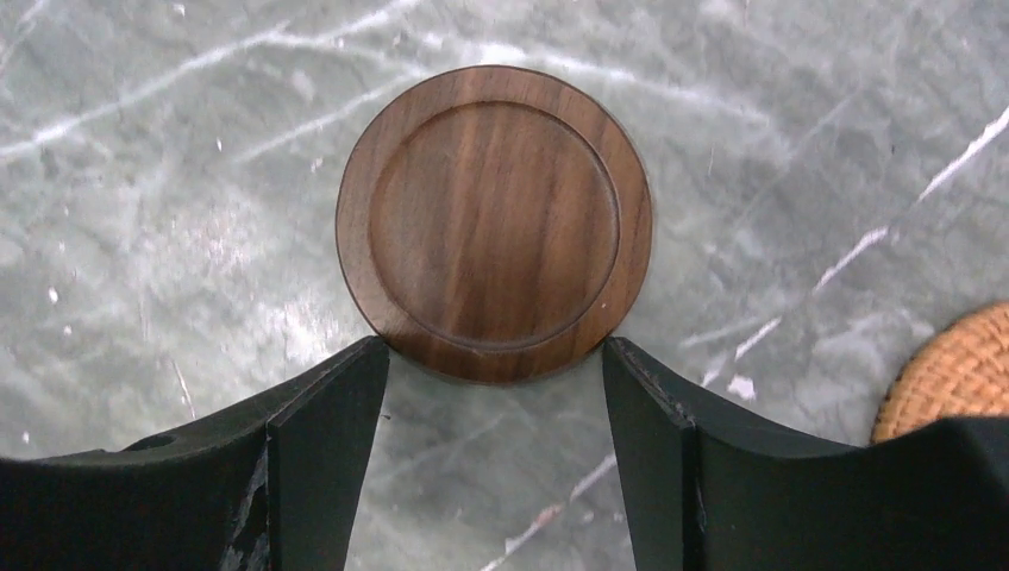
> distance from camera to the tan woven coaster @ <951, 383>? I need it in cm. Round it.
around 15 cm
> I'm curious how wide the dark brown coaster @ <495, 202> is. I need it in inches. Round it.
around 4 in
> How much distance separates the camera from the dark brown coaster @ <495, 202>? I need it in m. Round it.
around 0.15 m
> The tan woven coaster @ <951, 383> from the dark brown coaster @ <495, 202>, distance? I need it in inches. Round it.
around 6 in
